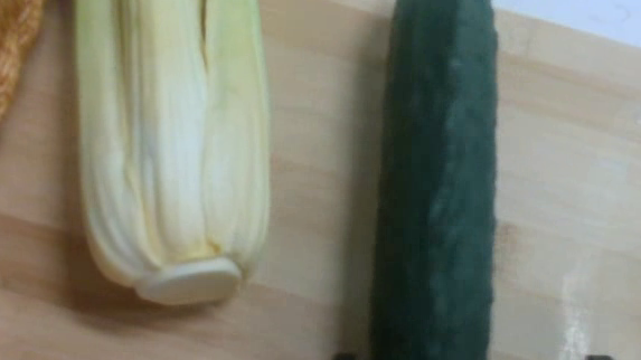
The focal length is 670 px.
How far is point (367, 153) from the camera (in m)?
0.247
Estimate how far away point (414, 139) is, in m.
0.207
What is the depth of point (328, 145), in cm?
24.7
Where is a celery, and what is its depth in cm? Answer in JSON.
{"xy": [173, 140], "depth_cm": 19.5}
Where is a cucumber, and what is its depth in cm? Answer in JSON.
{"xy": [436, 228], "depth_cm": 19.5}
